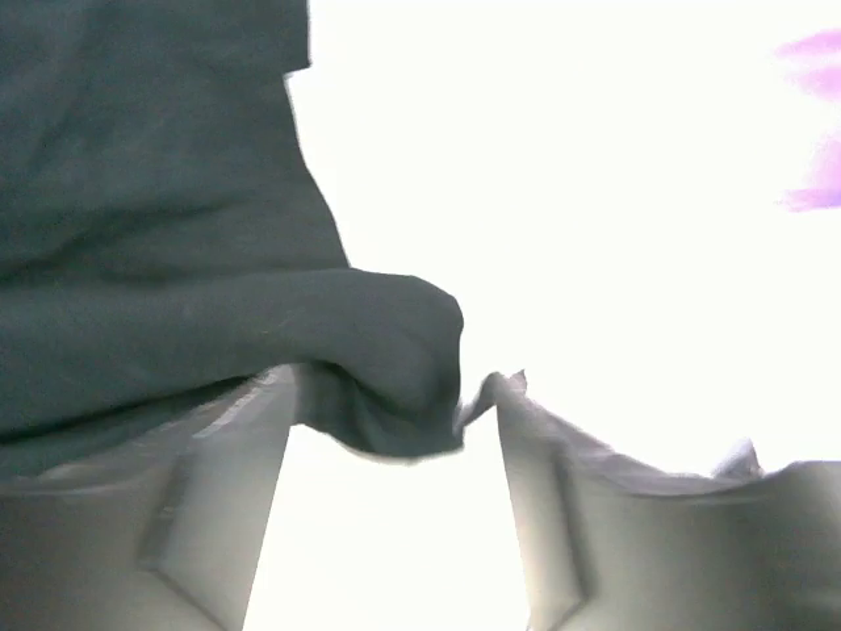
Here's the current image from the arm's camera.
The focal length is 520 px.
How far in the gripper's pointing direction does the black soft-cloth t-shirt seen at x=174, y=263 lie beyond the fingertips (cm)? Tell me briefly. Around 7 cm to go.
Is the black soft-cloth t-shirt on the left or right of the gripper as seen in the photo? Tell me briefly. Pretty sure it's left.
